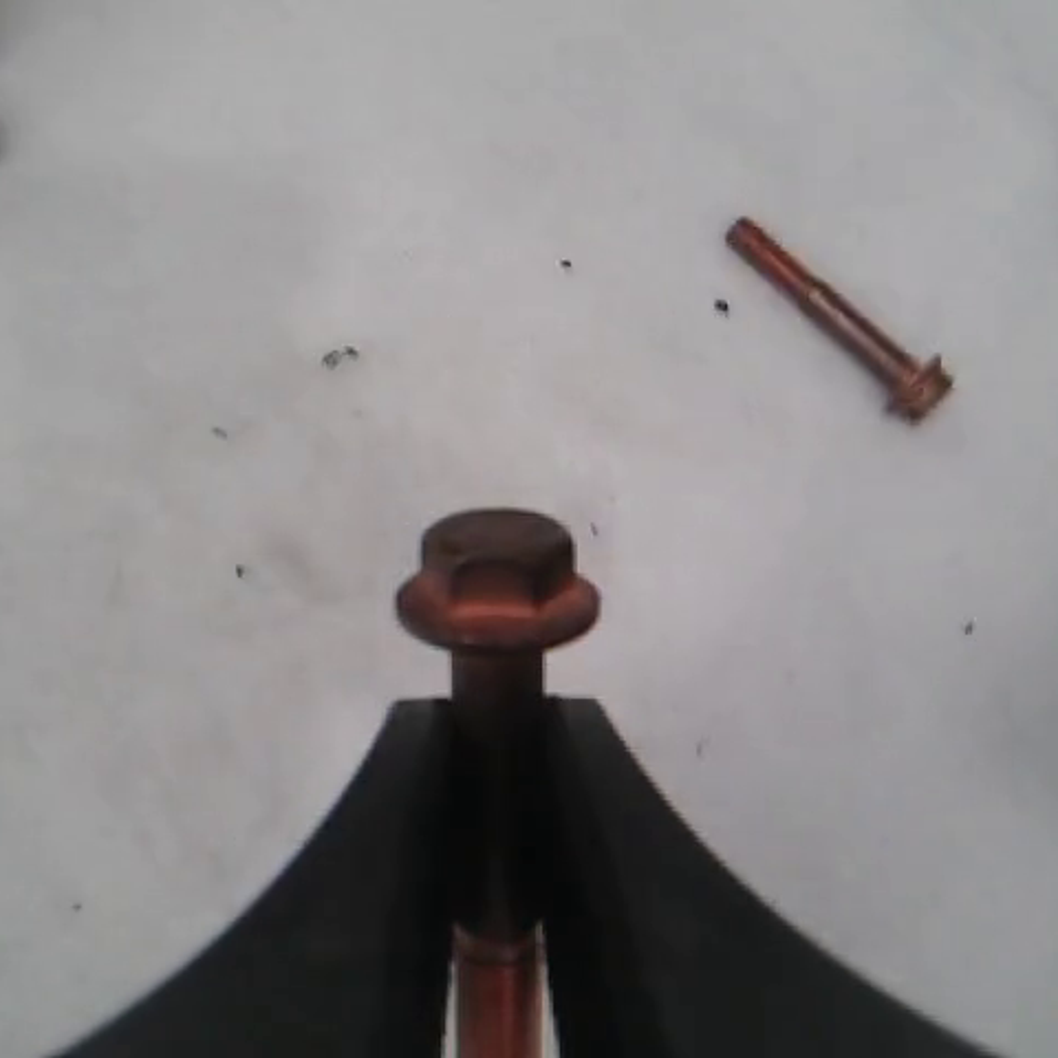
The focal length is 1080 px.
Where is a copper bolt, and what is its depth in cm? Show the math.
Pixel: (915, 384)
Edge pixels: (749, 219), (934, 404)
Apparent size = sqrt((934 - 749)^2 + (404 - 219)^2) = 262 px
Actual size: about 8.1 cm
Depth = focal length * actual size / apparent size = 1080 * 8.1 / 262 = 33.4 cm
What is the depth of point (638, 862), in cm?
8.2
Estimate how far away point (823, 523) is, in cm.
32.1
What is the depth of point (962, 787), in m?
0.299
